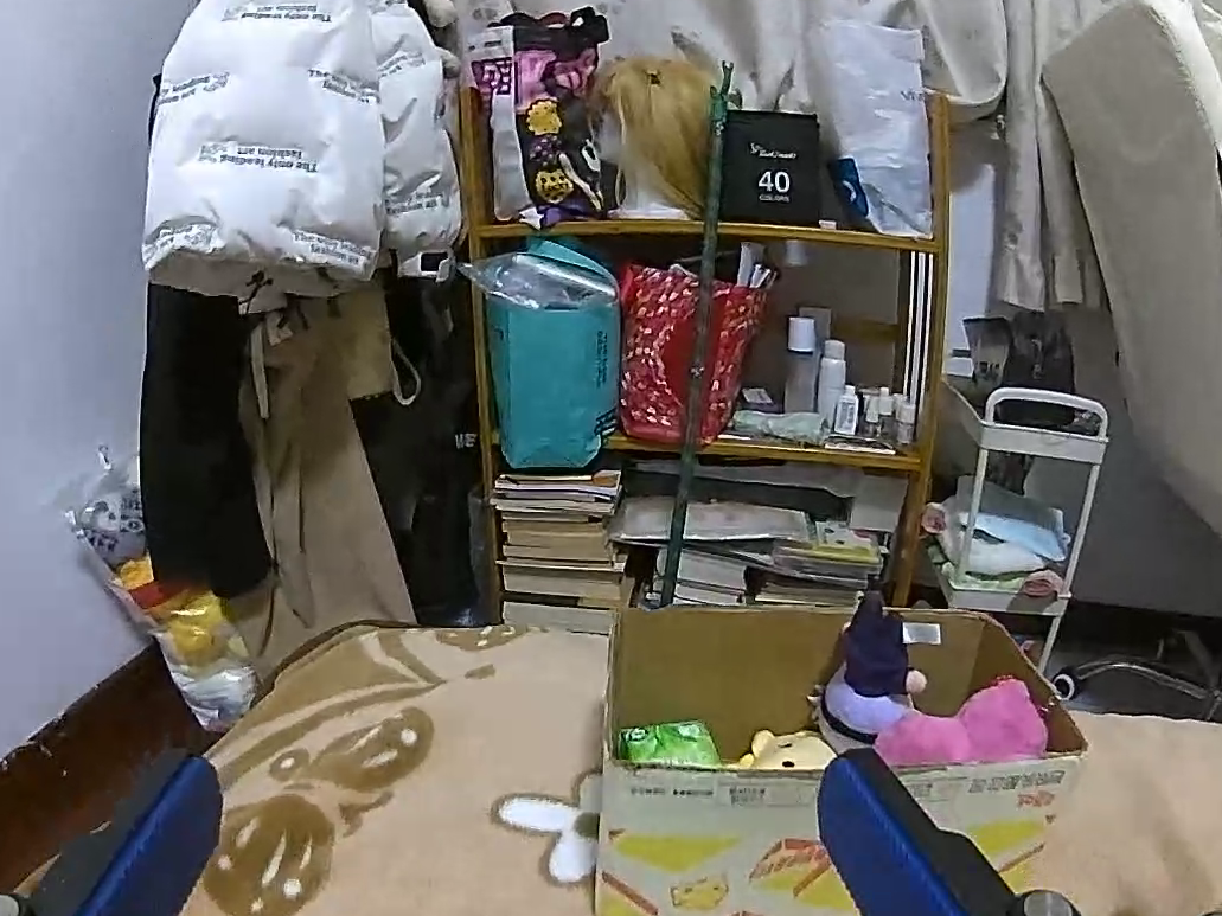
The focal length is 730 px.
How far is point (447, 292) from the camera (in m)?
1.189
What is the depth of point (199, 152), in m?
0.652
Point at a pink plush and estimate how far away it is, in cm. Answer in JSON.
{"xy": [965, 729], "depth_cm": 30.4}
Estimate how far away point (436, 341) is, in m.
1.224
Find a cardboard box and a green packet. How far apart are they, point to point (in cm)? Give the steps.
Cardboard box: at (729, 840), depth ~ 29.7 cm
Green packet: at (669, 743), depth ~ 41.2 cm
Difference in the image plane ~ 1.6 cm
Depth difference = 41.2 - 29.7 = 11.5 cm
Straight-line distance = sqrt(difference in the image plane**2 + depth difference**2) = sqrt(1.6**2 + 11.5**2) = 11.6 cm
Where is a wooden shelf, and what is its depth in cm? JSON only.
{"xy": [827, 455], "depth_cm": 100.1}
